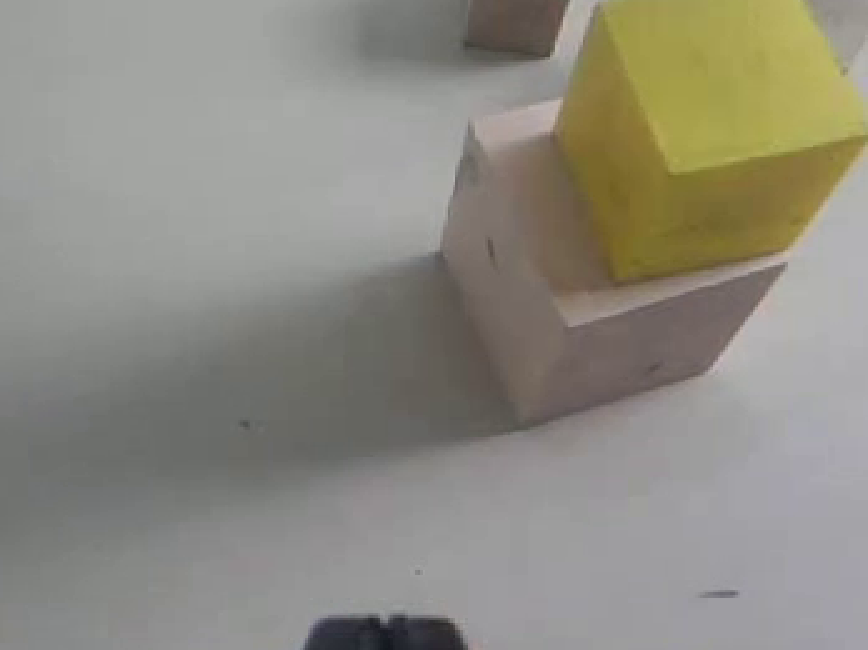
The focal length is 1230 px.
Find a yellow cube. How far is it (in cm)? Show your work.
Location: (714, 126)
Edges: (565, 154), (856, 92)
Size in the image = sqrt((856 - 565)^2 + (154 - 92)^2) = 298 px
True size: about 8.4 cm
Distance = focal length * true size / size in the image = 1230 * 8.4 / 298 = 34.7 cm
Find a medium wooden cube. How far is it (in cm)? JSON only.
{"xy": [574, 338], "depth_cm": 37.3}
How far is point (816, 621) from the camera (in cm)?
41.6
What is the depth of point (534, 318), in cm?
38.9
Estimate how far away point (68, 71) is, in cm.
49.0
